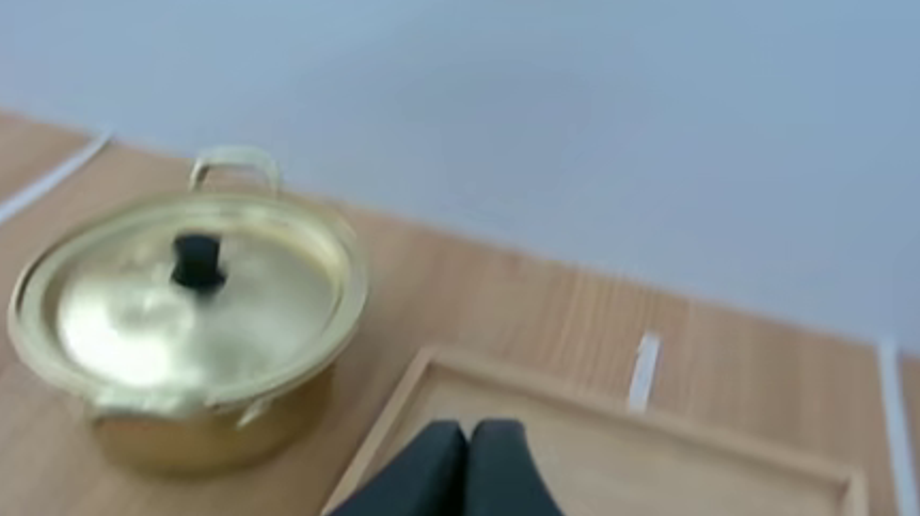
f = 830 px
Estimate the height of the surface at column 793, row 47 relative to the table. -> Its height is 10.7 cm.
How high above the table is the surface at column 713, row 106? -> Its height is 6.5 cm.
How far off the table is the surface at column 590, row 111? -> It's 4.3 cm up.
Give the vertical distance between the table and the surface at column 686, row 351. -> Its height is 0.0 cm.
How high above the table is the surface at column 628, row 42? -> It's 8.8 cm up.
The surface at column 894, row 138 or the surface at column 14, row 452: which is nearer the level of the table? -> It's the surface at column 14, row 452.
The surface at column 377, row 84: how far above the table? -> Its height is 2.5 cm.
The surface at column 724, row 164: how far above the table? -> Its height is 3.3 cm.
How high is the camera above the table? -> It's 33.1 cm up.
